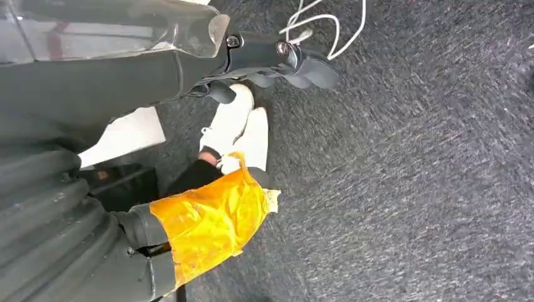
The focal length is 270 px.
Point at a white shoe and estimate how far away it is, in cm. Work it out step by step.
Position in the image: (223, 131)
Opposite edges: (211, 148), (249, 89)
Apparent size = √((249 - 211)² + (148 - 89)²) = 70 px
Real size ≈ 19.5 cm
Depth = focal length · real size / apparent size = 270 · 19.5 / 70 = 75.2 cm
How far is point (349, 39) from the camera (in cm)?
63.6
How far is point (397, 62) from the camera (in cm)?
57.9
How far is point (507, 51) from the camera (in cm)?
47.8
